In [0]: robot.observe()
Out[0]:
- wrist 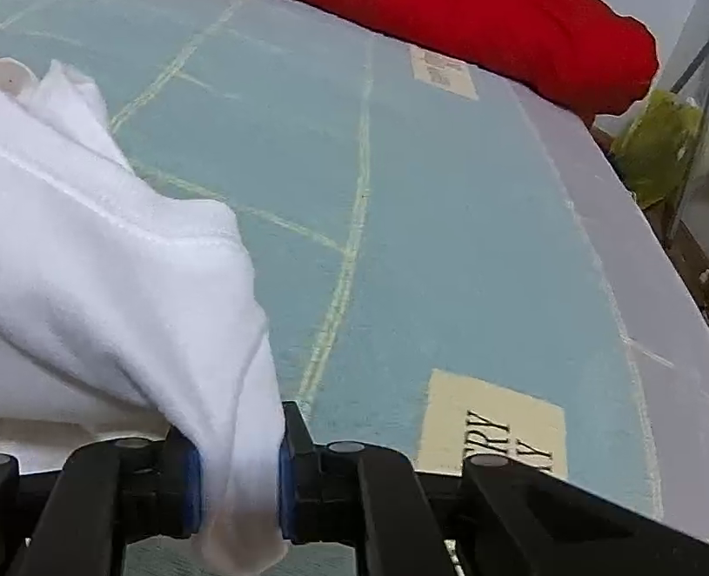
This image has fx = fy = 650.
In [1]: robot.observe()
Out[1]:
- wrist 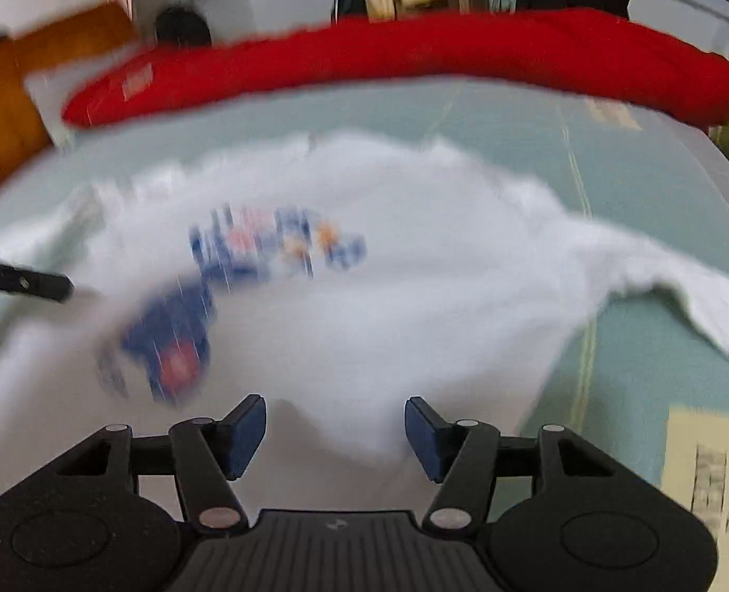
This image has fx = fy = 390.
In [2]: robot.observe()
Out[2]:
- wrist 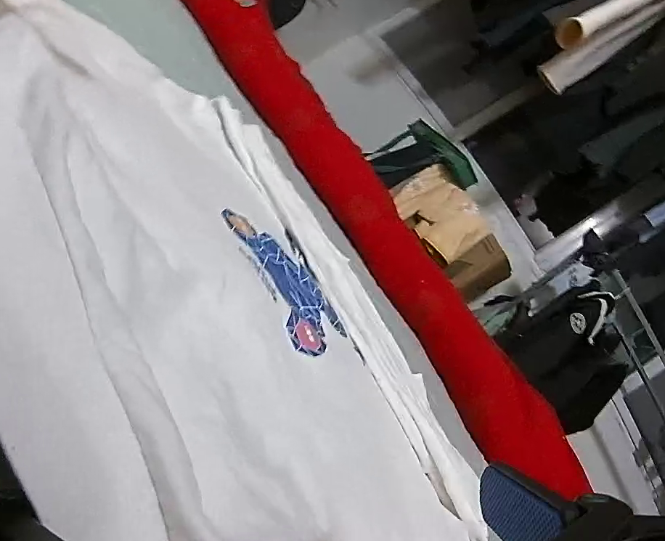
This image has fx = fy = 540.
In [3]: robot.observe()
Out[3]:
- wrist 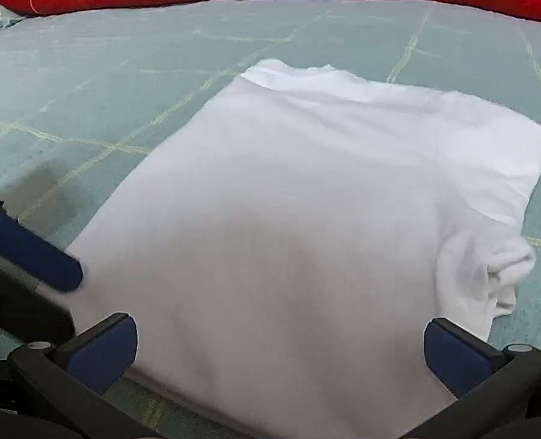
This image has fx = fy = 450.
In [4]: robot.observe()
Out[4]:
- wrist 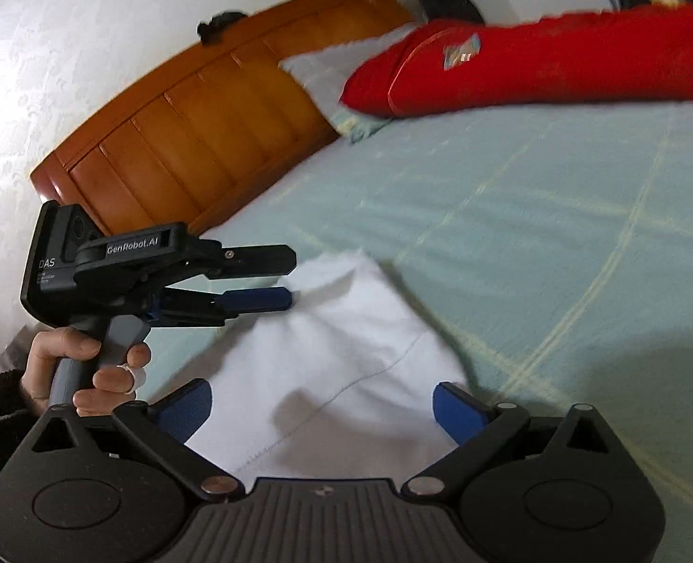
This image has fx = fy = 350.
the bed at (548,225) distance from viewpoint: 26.7 centimeters
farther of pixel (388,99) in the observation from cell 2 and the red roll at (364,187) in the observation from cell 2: Pixel (388,99) in the observation from cell 2
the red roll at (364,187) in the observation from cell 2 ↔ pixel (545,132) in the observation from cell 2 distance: 207.2 centimeters
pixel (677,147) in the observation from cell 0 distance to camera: 197.8 centimeters
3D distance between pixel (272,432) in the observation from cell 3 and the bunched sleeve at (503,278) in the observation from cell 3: 10.9 centimeters
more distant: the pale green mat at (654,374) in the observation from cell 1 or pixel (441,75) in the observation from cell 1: Pixel (441,75) in the observation from cell 1
